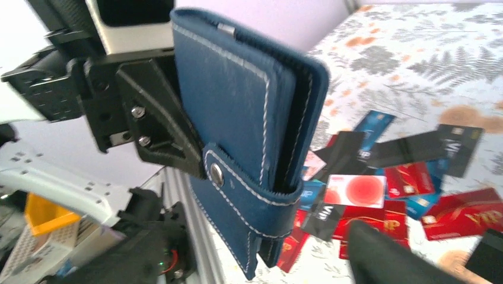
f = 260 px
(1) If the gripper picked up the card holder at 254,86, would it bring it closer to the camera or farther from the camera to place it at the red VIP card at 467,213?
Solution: Farther
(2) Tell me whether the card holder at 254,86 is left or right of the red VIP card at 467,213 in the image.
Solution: Left
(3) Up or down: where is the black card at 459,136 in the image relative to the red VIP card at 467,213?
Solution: Up
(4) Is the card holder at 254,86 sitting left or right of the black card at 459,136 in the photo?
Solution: Left
